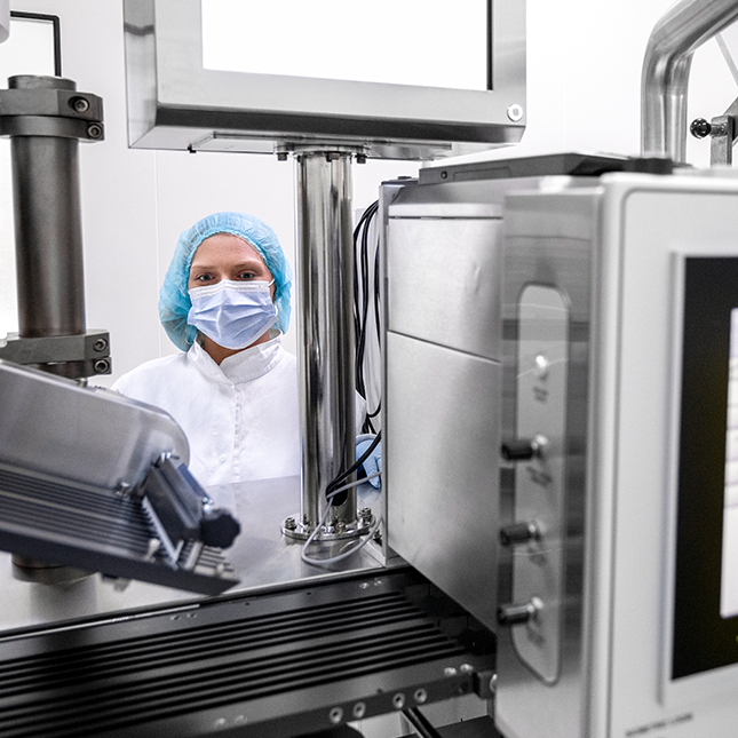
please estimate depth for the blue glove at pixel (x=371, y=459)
1.66 m
